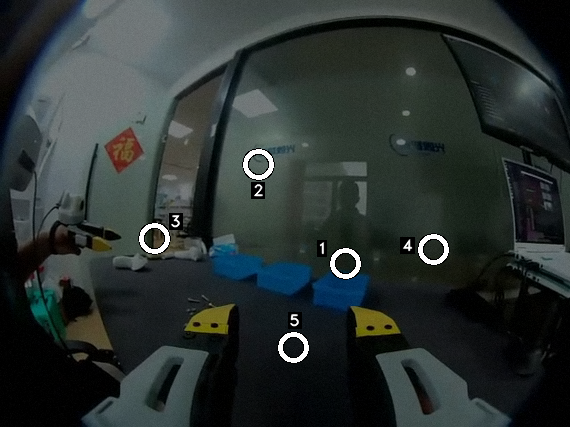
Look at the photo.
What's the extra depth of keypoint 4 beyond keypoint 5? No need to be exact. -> 0.30 meters
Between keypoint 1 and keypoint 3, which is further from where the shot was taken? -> Keypoint 3
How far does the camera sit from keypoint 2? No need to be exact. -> 0.90 meters
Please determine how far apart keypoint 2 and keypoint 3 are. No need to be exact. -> 1.40 meters
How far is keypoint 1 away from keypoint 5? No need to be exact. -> 0.50 meters
